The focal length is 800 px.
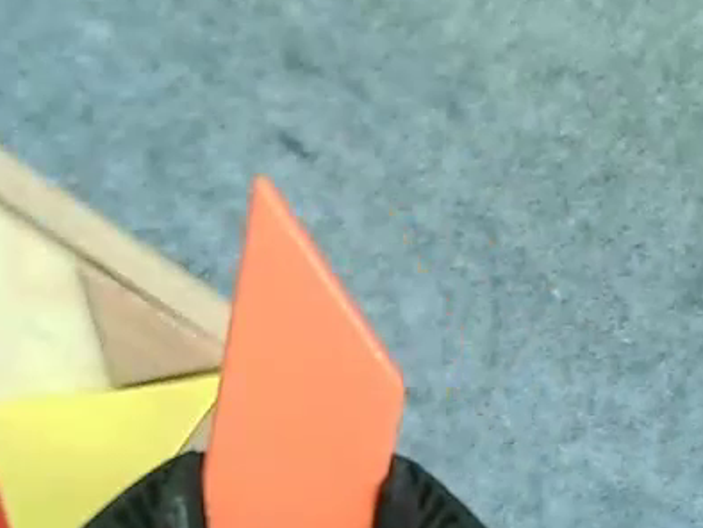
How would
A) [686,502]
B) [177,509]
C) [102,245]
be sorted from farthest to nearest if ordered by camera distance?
[686,502] → [102,245] → [177,509]

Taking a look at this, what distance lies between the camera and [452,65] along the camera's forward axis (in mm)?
211

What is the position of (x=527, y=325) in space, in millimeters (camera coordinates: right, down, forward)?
(48, 17, 222)

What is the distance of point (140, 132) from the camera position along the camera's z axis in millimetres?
208

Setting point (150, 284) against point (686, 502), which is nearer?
point (150, 284)

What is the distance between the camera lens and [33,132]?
0.205m

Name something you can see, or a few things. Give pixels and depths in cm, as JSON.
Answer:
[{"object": "orange parallelogram", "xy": [298, 382], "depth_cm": 11.3}]

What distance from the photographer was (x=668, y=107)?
0.217 m

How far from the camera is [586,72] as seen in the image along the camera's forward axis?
214 millimetres

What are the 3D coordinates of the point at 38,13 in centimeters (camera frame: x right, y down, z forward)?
(-7.7, -6.1, 20.2)

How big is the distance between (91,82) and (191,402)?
0.279 feet

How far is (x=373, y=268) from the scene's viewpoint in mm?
217

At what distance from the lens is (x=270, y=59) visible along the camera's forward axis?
0.207 metres

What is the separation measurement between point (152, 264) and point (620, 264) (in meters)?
0.125

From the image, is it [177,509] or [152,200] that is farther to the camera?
[152,200]

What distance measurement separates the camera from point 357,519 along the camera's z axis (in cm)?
12.0

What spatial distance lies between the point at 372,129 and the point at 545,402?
90mm
